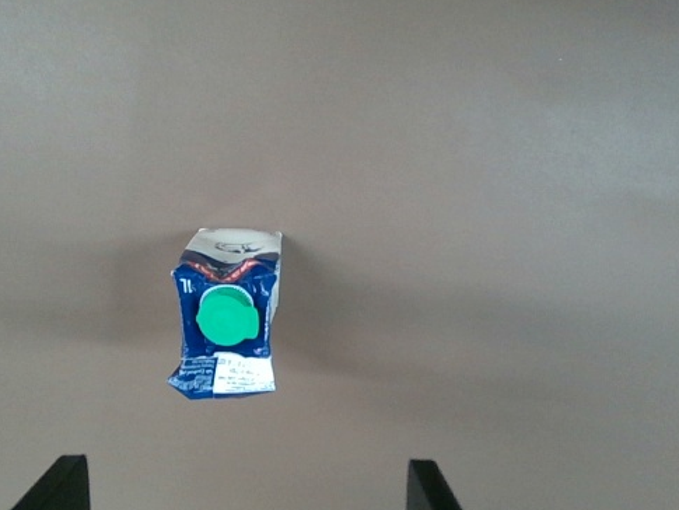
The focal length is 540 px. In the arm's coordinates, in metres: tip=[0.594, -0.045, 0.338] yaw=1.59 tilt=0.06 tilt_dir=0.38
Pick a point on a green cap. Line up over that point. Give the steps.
Green cap: pixel (227, 318)
Going straight down, the gripper lands at: (262, 329)
Gap right in the picture ≈ -0.020 m
Gap up in the picture ≈ 0.008 m
Picture right, in the arm's axes = (cos(yaw), sin(yaw)) = (cos(1.59), sin(1.59)) = (-0.019, 1.000)
Picture up, in the arm's axes = (-sin(yaw), cos(yaw)) = (-1.000, -0.019)
Move = gap right × picture right + gap up × picture up = -0.020 × (-0.019, 1.000) + 0.008 × (-1.000, -0.019) = (-0.008, -0.020) m
Goal = tip + move = (0.594, -0.045) + (-0.008, -0.020) = (0.586, -0.065) m
Distance to move = √((-0.008)² + (-0.020)²) = 0.022 m
Lined up already (within 0.02 m)? 0.022 ≥ 0.02, so no
